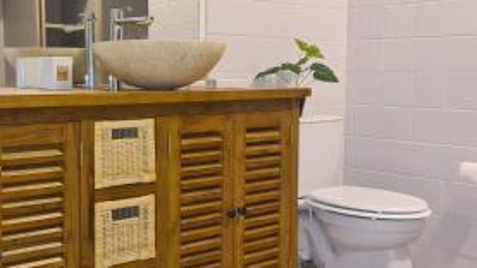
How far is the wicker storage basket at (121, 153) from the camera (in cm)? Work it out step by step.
Edge pixels: (125, 120), (125, 185)
Physical span ≈ 17.4 cm
Span in pixels = 185 − 120 = 65 px
Focal length ≈ 650 px
Distance = focal length × physical span / span in pixels = 650 × 17.4 / 65 = 174.0 cm
